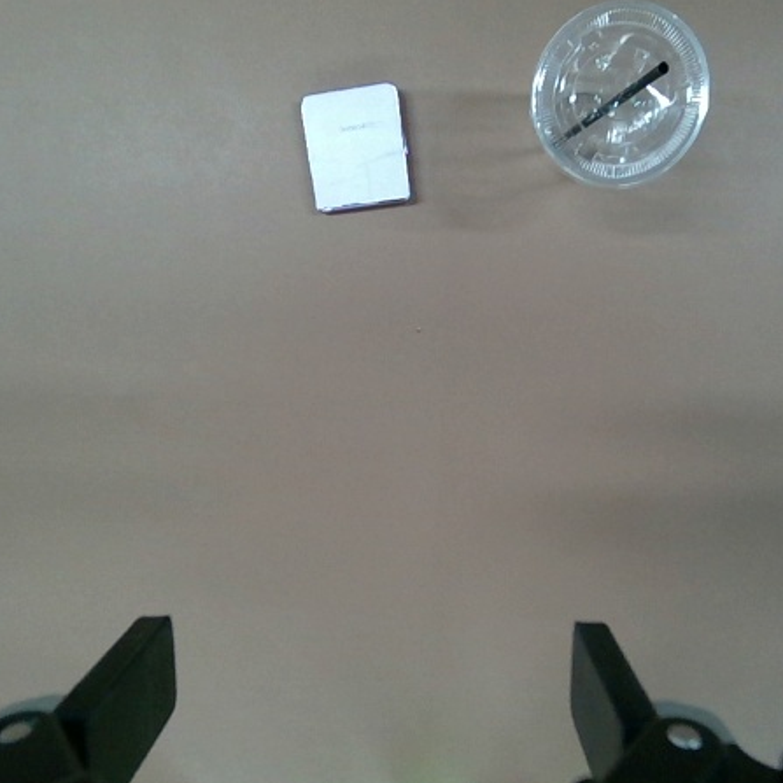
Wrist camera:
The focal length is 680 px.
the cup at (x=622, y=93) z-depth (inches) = 14.7
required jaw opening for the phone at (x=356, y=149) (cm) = 7.8
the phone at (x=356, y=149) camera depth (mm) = 515
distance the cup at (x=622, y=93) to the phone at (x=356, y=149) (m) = 0.217
